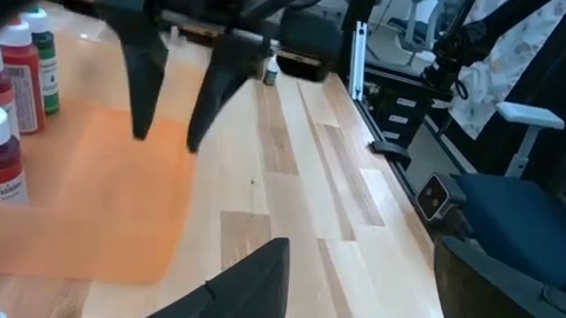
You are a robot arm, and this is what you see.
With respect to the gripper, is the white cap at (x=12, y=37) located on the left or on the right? Hmm, left.
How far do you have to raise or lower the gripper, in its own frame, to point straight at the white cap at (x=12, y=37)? You'd move 2.6 in up.
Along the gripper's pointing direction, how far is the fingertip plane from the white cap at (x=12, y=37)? Around 8.7 in to go.
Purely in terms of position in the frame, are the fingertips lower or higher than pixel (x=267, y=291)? The fingertips are higher in the frame.
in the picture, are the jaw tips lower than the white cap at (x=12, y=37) Yes.
